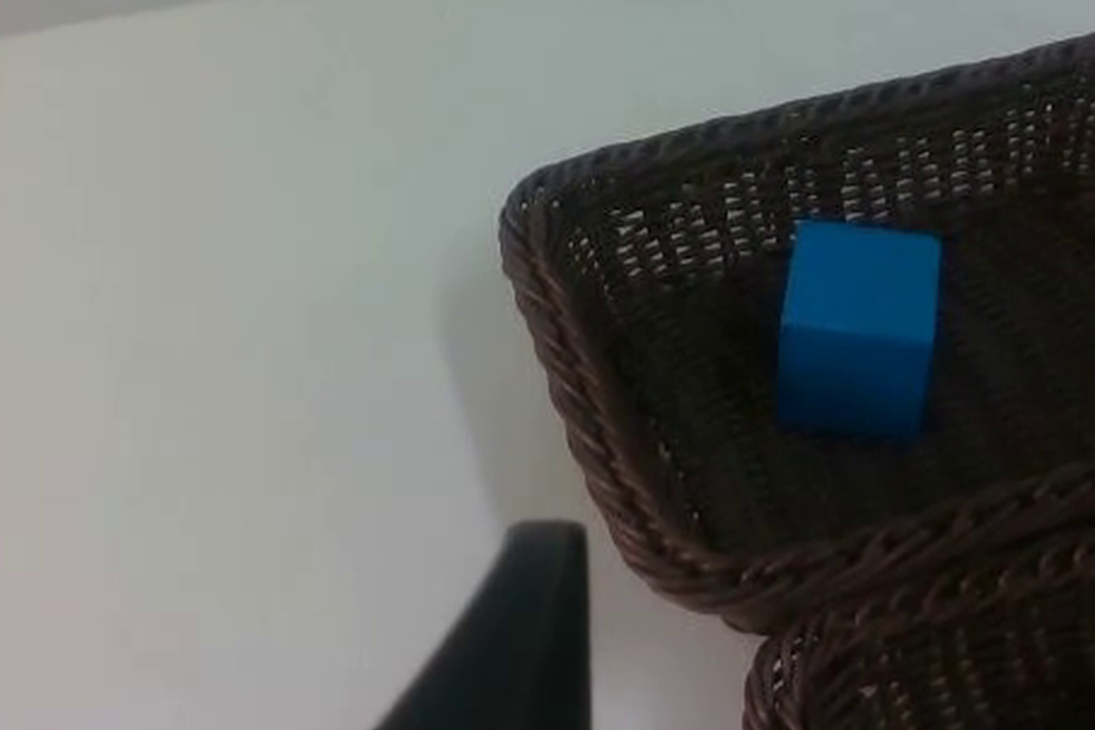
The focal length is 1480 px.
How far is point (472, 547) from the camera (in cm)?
49.5
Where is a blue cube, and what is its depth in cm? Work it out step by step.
Location: (859, 327)
Edge pixels: (843, 434), (872, 226)
Apparent size = sqrt((872 - 843)^2 + (434 - 226)^2) = 210 px
Physical size: about 7.1 cm
Distance from the camera = focal length * physical size / apparent size = 1480 * 7.1 / 210 = 50.0 cm
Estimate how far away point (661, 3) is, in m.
0.715
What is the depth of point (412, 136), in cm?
64.7
